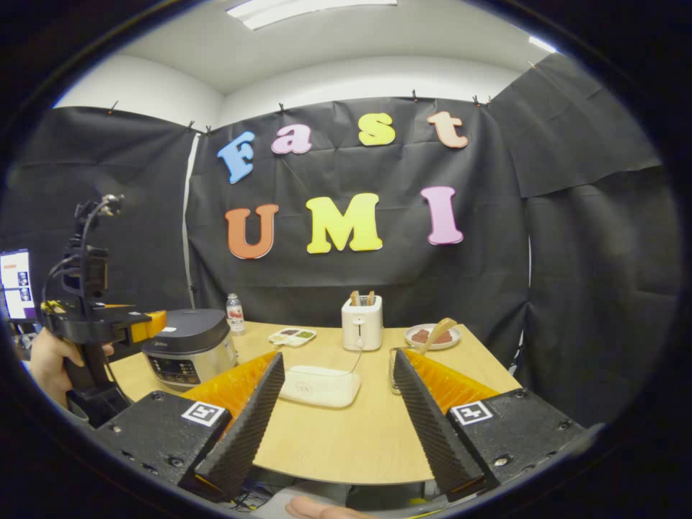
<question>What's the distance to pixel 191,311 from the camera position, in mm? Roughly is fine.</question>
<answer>596 mm</answer>
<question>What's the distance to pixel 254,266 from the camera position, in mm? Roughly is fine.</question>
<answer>1150 mm</answer>
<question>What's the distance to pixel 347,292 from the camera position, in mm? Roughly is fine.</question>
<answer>1082 mm</answer>
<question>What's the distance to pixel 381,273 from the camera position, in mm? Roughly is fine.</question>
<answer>1062 mm</answer>
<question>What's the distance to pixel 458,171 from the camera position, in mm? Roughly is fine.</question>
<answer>1010 mm</answer>
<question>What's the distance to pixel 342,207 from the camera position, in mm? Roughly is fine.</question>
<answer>1122 mm</answer>
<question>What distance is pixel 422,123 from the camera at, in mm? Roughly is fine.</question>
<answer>1072 mm</answer>
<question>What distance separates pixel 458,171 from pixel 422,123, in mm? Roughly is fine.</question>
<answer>403 mm</answer>
